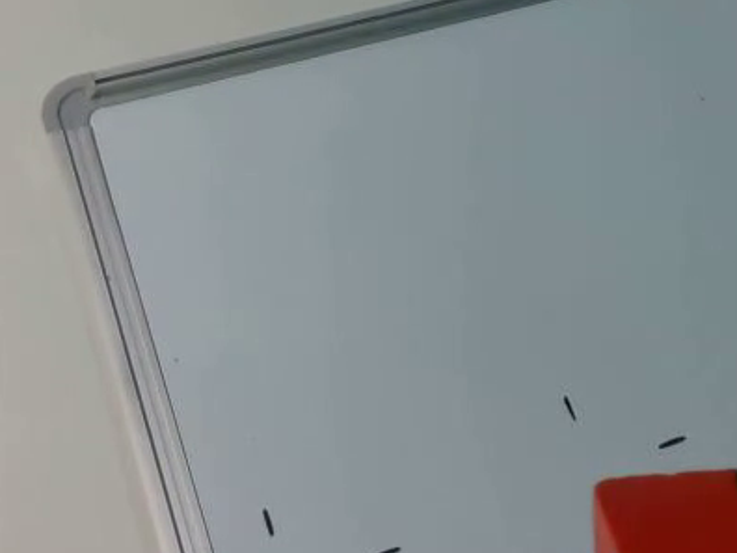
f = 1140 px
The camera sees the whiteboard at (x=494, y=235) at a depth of 0.476 m.
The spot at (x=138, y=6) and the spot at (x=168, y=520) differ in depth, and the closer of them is the spot at (x=168, y=520).
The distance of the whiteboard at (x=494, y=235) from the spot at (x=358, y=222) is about 0.057 m.
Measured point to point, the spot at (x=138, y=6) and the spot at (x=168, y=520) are 0.237 m apart.
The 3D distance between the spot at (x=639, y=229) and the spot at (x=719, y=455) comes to 0.102 m.
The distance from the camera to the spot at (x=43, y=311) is 0.458 m.
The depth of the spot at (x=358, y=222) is 0.477 m.
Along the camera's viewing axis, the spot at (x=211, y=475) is 0.426 m out.
